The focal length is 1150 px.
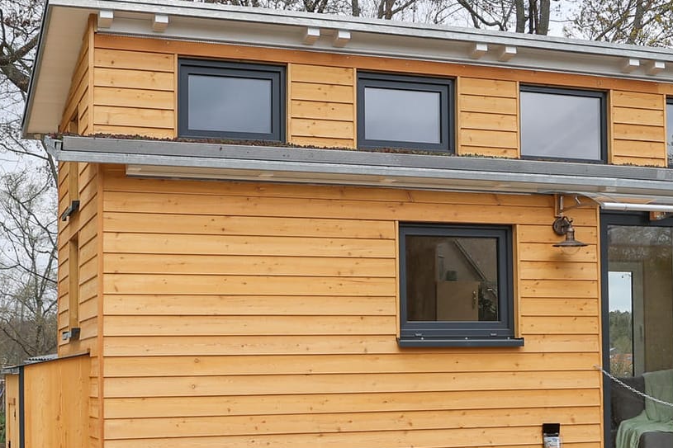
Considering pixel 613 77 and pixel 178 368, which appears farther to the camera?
pixel 613 77

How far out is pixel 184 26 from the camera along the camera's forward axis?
846 cm

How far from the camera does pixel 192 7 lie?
330 inches

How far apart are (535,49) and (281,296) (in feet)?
9.47

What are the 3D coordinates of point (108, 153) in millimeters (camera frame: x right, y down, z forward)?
(-1463, -457, 7649)

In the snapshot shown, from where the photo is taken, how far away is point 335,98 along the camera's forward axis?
8795mm

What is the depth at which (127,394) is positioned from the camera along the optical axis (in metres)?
7.85

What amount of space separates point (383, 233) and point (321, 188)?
576mm

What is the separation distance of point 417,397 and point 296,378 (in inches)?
36.9

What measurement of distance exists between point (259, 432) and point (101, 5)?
10.4 feet

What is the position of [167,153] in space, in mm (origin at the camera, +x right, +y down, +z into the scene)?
(-1119, -466, 7846)

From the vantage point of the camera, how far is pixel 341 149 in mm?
8441

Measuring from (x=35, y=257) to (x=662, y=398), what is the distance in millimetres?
17683

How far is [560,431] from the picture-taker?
28.9 feet

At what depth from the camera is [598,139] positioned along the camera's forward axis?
31.1ft

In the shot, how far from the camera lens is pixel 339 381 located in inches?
329

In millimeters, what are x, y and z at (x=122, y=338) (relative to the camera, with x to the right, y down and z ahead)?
(-1426, 774, 7895)

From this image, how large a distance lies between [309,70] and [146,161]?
5.37 ft

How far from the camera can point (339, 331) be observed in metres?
8.42
